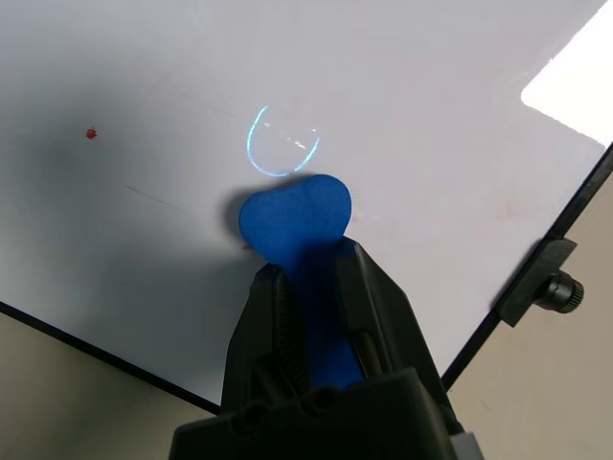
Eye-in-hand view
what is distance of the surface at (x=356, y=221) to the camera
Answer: Approximately 15.1 cm.
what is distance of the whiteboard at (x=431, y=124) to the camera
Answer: Approximately 14.2 cm.
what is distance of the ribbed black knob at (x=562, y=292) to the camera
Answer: Approximately 16.0 cm.
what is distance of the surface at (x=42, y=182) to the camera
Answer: Approximately 14.6 cm.
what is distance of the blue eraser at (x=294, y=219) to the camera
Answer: Approximately 12.6 cm.
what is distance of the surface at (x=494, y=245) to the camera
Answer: Approximately 15.6 cm.
